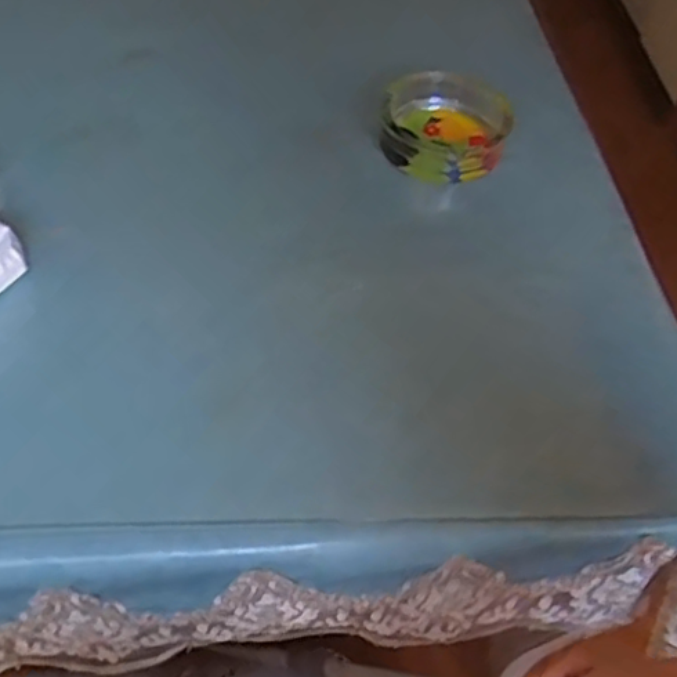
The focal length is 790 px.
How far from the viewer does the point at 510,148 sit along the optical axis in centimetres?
98.4

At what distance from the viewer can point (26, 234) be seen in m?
0.841

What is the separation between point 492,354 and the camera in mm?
813

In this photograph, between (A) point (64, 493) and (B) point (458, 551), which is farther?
(A) point (64, 493)

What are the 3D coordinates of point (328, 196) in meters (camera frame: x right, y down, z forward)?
(-0.012, -0.162, 0.894)

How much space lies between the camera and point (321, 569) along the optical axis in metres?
0.669

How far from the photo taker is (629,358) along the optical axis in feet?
2.725

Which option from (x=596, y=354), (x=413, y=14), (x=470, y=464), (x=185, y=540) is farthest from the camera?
(x=413, y=14)

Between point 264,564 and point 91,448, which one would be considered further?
point 91,448

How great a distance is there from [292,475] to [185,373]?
14.9cm

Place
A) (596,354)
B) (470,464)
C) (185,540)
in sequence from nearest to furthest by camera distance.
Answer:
(185,540), (470,464), (596,354)

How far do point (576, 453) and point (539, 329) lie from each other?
0.150 metres

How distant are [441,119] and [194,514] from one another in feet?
1.877

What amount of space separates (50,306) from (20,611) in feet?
1.008

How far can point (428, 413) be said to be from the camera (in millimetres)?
751

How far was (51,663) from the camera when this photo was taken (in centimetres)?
79.8

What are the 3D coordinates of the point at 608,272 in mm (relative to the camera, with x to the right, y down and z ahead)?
(296, -72, 872)

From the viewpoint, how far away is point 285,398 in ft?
2.513

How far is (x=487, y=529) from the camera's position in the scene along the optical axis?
0.670m

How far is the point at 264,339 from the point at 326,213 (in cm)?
18.3

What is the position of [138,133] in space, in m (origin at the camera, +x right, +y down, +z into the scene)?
(-0.237, -0.244, 0.923)

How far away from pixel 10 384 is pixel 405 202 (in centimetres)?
48.4

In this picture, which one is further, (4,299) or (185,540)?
(4,299)
